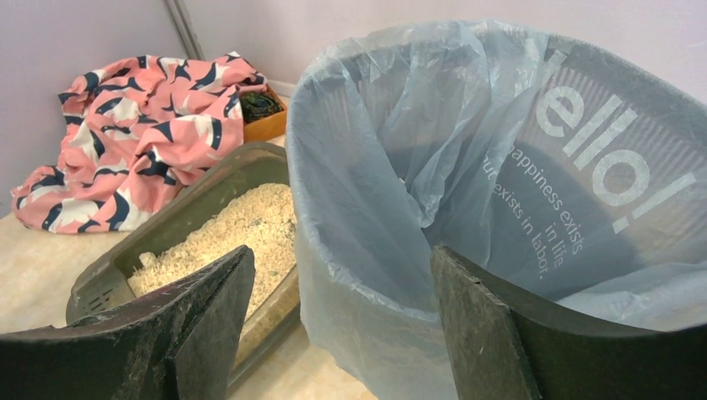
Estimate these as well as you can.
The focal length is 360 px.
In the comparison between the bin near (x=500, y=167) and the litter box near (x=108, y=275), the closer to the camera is the bin.
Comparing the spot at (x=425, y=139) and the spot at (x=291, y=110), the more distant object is the spot at (x=425, y=139).
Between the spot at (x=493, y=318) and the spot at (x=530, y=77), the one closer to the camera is the spot at (x=493, y=318).
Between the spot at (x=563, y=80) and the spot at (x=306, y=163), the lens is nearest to the spot at (x=306, y=163).
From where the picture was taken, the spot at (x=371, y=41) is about 29.1 cm away.
